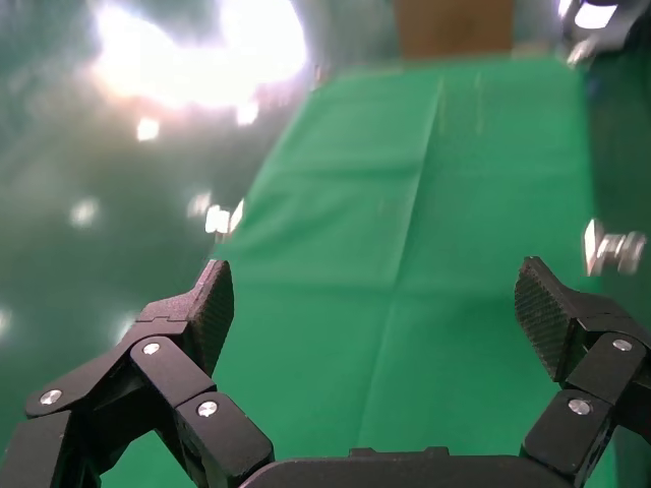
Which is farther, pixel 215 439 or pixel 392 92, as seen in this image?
pixel 392 92

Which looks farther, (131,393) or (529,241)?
(529,241)

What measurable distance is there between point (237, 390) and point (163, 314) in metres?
0.452

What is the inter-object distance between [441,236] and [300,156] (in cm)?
30.9

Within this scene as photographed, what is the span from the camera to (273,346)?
571 millimetres

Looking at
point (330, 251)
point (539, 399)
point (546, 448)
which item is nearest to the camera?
point (546, 448)

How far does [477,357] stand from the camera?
0.515 metres

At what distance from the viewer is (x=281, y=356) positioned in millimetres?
561

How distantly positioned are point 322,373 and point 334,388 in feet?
0.080

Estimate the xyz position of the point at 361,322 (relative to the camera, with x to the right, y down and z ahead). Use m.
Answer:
(0.047, 0.102, 0.570)

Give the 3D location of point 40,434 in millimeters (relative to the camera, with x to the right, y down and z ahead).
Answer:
(-53, 36, 84)

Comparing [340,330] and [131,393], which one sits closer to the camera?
[131,393]

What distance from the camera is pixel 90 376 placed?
0.333ft

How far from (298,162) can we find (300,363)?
15.01 inches

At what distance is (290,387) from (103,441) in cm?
45.0

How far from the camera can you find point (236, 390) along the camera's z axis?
0.542 meters

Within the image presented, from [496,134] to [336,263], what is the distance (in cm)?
37.3

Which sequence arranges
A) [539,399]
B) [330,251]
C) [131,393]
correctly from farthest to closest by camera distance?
[330,251]
[539,399]
[131,393]

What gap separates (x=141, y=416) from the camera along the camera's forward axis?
10.6 cm

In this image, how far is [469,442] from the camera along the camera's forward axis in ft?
1.501

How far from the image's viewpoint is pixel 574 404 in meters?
0.082

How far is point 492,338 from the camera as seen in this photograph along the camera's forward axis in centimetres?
52.5

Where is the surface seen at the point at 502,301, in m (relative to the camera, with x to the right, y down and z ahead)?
(0.226, 0.073, 0.552)
